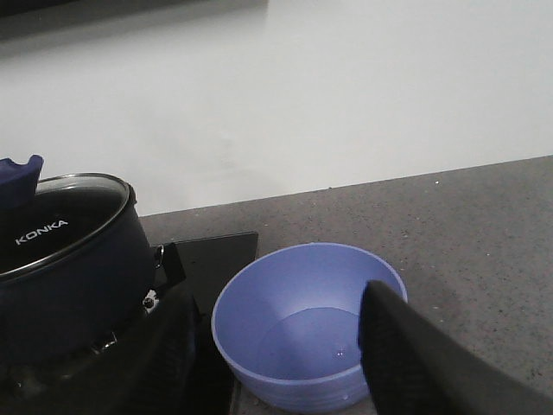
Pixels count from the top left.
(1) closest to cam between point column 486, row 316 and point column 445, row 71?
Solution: point column 486, row 316
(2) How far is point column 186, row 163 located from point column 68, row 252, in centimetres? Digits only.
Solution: 34.0
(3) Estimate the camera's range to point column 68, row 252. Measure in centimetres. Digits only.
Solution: 30.6
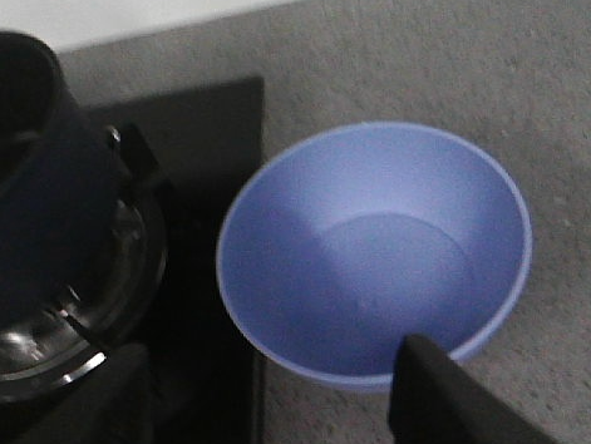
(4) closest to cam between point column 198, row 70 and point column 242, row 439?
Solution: point column 242, row 439
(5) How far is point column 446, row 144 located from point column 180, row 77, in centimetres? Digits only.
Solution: 27.3
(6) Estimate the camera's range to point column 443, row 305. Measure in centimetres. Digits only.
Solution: 33.4
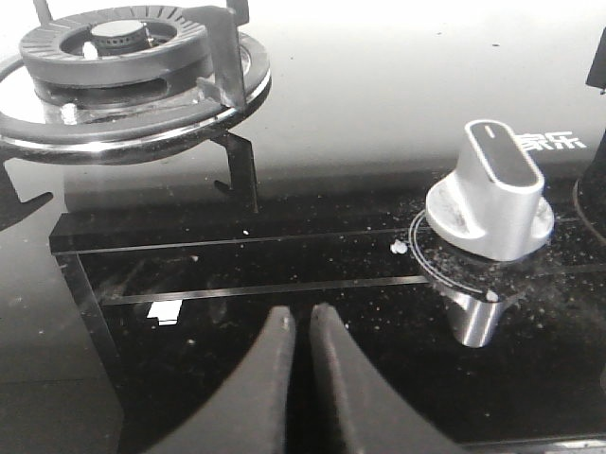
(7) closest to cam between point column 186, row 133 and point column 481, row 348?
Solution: point column 481, row 348
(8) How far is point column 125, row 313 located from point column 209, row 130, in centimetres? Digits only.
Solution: 13.1
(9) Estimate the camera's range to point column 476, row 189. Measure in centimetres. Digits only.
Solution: 15.4
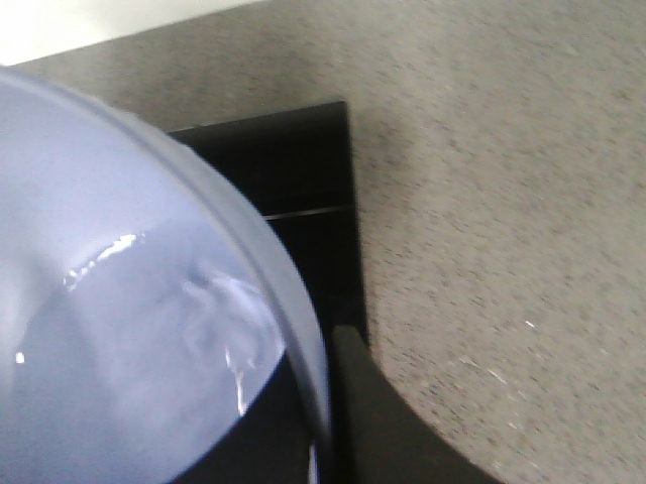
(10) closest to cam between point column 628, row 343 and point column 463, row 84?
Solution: point column 628, row 343
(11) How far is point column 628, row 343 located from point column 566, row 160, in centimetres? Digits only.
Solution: 12.1
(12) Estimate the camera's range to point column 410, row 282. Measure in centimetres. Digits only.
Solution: 33.7
